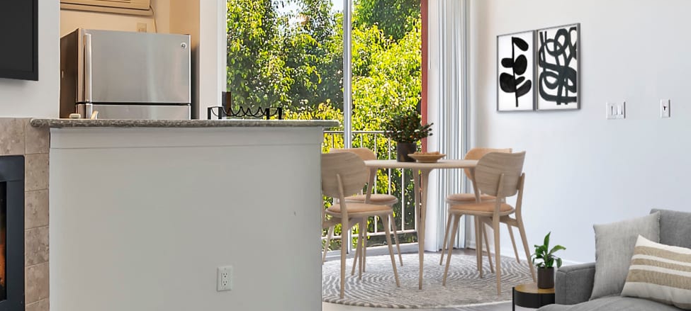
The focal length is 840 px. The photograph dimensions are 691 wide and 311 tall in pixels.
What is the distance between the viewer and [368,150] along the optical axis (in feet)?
21.4

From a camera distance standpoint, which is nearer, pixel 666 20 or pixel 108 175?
pixel 108 175

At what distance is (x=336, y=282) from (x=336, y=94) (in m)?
1.97

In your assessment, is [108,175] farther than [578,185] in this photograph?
No

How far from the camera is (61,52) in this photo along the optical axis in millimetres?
6496

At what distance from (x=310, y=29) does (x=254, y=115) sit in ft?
3.12

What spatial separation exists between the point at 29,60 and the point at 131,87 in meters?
2.04

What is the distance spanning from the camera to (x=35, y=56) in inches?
153

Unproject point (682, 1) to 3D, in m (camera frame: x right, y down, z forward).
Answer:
(2.26, -1.04, 5.47)

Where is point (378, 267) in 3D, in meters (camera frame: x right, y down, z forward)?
(0.27, 0.90, 6.75)

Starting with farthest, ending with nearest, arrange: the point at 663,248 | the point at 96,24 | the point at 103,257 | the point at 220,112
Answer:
the point at 96,24 → the point at 220,112 → the point at 103,257 → the point at 663,248

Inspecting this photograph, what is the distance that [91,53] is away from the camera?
5815mm

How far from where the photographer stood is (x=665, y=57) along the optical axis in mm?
5607

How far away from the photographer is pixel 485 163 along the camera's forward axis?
563 cm

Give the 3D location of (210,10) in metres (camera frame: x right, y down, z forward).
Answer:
(-0.98, -1.07, 6.51)

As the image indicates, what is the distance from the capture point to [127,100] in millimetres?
5897

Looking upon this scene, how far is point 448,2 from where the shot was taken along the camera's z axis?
25.1ft

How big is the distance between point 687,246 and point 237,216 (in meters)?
2.24

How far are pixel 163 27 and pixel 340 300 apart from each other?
2.76m

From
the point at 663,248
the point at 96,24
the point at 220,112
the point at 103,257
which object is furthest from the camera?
the point at 96,24

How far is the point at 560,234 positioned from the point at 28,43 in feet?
14.2

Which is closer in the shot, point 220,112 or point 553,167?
point 220,112

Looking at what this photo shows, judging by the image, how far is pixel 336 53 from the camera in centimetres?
742
